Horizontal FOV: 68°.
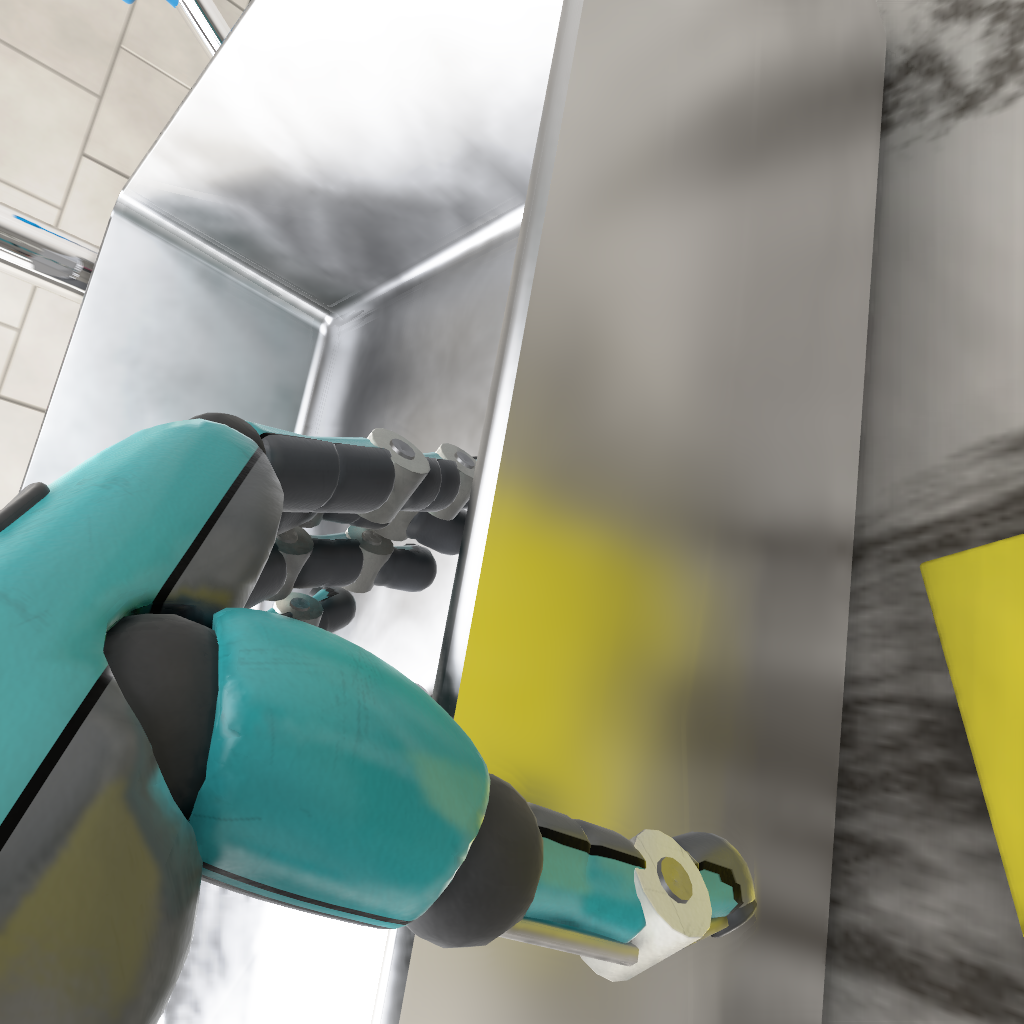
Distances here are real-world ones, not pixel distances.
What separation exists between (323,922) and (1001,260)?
0.316 metres

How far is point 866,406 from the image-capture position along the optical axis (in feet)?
0.635

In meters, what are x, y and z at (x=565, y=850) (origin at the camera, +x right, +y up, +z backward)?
(0.005, -0.032, -0.072)

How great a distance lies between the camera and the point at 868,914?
0.161m

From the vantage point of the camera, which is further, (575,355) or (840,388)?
(840,388)

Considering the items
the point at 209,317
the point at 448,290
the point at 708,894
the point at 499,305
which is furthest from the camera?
the point at 209,317

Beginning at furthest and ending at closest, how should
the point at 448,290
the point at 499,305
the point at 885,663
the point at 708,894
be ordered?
the point at 448,290, the point at 499,305, the point at 885,663, the point at 708,894

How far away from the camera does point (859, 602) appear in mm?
181

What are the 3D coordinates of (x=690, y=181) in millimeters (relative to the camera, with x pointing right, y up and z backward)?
(28, 53, -121)

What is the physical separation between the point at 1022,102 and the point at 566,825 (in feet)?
0.686

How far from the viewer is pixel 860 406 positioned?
18.7 centimetres

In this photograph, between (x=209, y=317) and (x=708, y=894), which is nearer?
(x=708, y=894)

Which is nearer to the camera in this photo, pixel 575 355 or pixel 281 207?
pixel 575 355

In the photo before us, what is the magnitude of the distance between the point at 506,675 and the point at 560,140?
6.6cm

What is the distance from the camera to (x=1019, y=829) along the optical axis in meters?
0.120

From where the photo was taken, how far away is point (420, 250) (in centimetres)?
37.9

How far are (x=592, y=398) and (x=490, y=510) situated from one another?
25 millimetres

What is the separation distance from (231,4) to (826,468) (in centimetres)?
114.7

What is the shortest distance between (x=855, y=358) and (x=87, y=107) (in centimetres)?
99.5

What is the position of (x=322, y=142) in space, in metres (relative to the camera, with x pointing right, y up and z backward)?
(-0.082, 0.159, -0.328)

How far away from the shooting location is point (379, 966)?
26.8 cm

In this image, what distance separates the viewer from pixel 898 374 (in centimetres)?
19.0

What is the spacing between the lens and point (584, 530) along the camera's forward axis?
9.7cm
